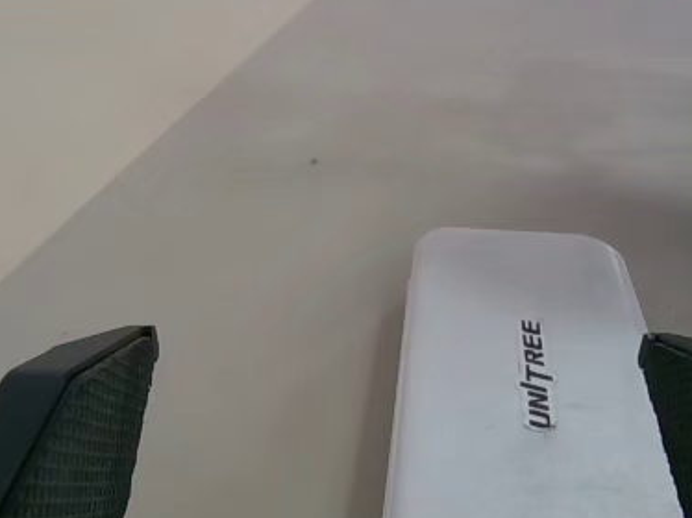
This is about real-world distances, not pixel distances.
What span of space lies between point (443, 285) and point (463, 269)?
0.014 metres

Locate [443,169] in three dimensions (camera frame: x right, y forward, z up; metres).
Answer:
(0.054, 0.414, 0.050)

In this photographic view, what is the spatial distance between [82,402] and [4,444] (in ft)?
0.034

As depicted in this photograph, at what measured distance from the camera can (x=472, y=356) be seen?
238 millimetres

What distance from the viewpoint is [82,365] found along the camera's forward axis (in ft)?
0.263

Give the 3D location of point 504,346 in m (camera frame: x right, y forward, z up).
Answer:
(0.053, 0.242, -0.029)

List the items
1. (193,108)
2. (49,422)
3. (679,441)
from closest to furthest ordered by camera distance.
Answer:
(49,422) → (679,441) → (193,108)

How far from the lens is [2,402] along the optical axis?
7.2 cm

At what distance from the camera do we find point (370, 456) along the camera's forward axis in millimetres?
237

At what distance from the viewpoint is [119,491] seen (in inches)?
3.33

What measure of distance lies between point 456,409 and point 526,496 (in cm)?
3.8

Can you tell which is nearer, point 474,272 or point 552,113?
point 474,272

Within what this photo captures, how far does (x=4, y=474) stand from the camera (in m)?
0.062

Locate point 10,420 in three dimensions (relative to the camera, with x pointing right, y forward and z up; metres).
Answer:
(-0.032, 0.069, -0.015)

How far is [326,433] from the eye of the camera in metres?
0.245

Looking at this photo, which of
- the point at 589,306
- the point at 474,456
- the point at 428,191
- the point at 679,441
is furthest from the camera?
the point at 428,191

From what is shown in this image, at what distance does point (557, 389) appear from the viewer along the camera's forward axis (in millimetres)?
223

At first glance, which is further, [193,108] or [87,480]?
[193,108]

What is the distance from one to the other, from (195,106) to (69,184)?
12.0 centimetres

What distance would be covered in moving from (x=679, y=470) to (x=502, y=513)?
0.099 meters

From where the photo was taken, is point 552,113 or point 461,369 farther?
point 552,113

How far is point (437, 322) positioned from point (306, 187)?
0.167 meters

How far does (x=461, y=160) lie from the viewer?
425mm
